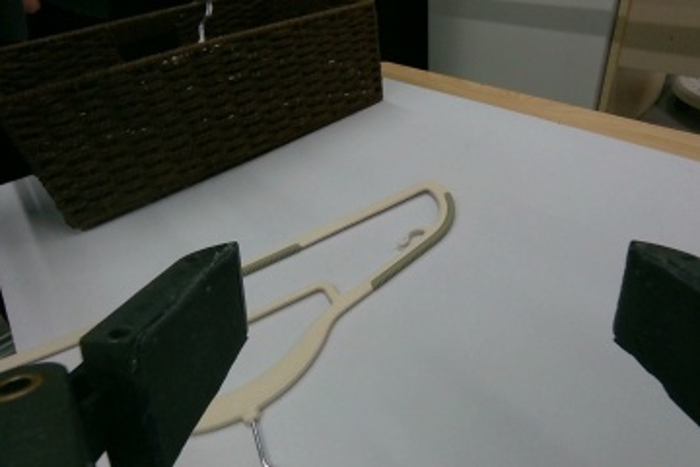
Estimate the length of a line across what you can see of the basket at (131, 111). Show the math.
Actual size ≈ 36.4 cm
Edge pixels: (15, 145), (378, 59)
Size in pixels = sqrt((378 - 15)^2 + (145 - 59)^2) = 373 px
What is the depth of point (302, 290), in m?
0.295
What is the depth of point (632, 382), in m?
0.219
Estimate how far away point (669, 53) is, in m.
1.232
